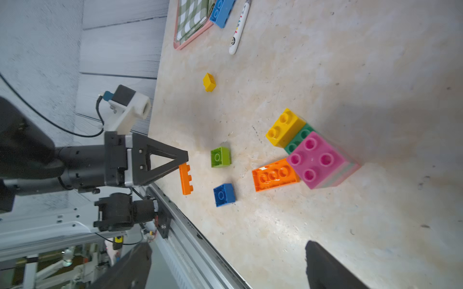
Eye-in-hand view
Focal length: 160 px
If a radar at the camera scanned the scene, which of the pink top brick seen at x=316, y=160 or the orange brick seen at x=275, y=175 would give the shorter echo delay? Answer: The pink top brick.
Suppose the pink top brick seen at x=316, y=160 was the goal and the gripper had been traveling to the left as the camera sees it. Has it stopped short or overshot? Answer: Overshot.
Which of the orange brick seen at x=275, y=175 or the pink top brick seen at x=316, y=160 could a straight wire from the camera reach only using the longer length? Answer: The orange brick.
Was the camera aimed too far left to have the pink top brick seen at x=316, y=160 centred? Answer: Yes.
